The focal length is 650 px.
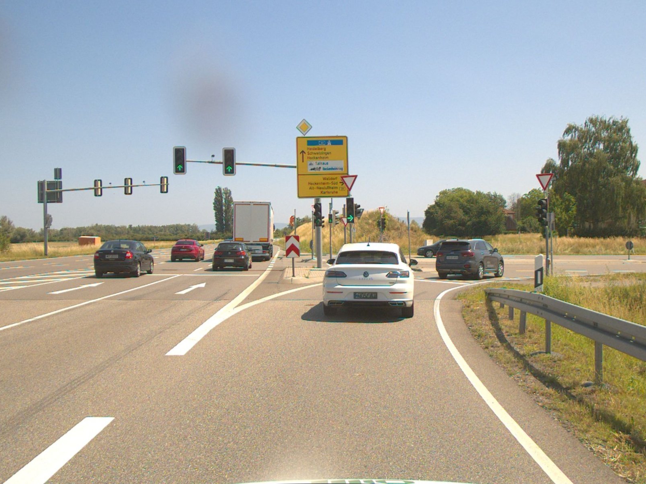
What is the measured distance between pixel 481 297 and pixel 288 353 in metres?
9.52

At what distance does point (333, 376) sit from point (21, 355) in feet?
14.3

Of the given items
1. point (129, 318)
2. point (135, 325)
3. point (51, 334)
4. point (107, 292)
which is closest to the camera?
point (51, 334)

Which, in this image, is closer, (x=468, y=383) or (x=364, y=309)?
(x=468, y=383)

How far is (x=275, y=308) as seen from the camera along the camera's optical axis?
47.4ft

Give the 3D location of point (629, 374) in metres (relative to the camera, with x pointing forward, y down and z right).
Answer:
(7.59, 1.48, 3.58)

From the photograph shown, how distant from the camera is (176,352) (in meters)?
8.83

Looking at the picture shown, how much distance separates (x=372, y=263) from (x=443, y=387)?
5.30 m

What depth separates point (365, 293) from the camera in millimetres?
11987

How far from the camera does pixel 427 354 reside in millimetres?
8804

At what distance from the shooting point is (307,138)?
3331cm

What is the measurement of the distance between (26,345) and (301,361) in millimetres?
4251

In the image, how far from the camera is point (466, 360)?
328 inches

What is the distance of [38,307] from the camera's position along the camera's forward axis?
14.5 meters

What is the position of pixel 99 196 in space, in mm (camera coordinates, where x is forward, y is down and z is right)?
(55099, -3678, -18870)

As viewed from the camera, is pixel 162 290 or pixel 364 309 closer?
pixel 364 309

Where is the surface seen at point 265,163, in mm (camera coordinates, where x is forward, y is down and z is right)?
(33421, -3840, -2973)

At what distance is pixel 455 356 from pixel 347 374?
192 cm

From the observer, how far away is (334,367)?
7884 millimetres

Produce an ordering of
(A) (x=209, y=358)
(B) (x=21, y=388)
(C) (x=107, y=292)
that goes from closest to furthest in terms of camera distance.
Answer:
(B) (x=21, y=388), (A) (x=209, y=358), (C) (x=107, y=292)

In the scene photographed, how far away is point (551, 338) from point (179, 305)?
8.39 m

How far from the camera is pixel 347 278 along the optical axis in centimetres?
1202

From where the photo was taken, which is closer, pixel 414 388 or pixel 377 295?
pixel 414 388
